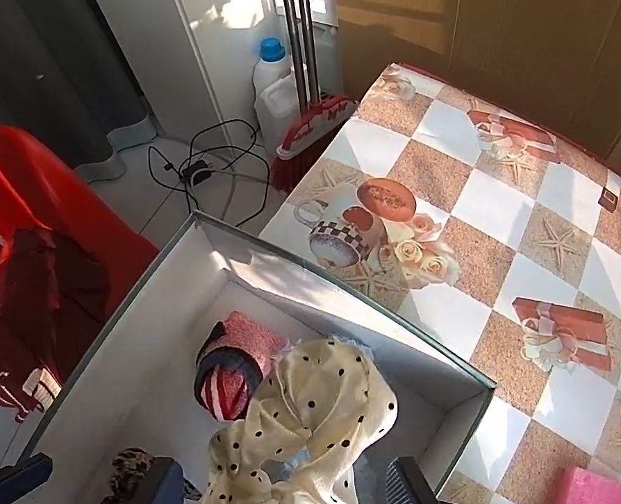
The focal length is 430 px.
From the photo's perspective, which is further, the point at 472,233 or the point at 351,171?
the point at 351,171

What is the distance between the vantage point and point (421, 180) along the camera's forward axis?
0.379m

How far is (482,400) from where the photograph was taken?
0.201 m

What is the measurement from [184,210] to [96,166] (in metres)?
0.310

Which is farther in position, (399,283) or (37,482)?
(399,283)

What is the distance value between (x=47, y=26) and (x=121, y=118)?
0.382 metres

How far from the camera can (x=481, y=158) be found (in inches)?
15.29

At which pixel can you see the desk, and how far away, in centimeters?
(593, 269), 33.1 centimeters

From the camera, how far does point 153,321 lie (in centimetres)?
26.9

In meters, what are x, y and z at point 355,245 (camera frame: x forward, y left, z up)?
(0.352, -0.037, 0.006)

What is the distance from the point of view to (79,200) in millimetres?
569

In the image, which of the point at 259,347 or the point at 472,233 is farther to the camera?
the point at 472,233

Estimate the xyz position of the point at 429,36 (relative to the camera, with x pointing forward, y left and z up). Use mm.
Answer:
(665, -205, 385)

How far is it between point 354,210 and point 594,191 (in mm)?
248

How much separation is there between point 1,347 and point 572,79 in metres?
0.968

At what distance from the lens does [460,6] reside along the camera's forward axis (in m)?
0.563

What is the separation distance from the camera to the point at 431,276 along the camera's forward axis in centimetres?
33.5

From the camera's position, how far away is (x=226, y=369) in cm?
26.7

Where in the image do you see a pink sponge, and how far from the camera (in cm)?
(597, 502), 22.1 cm

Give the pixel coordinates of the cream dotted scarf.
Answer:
(294, 491)
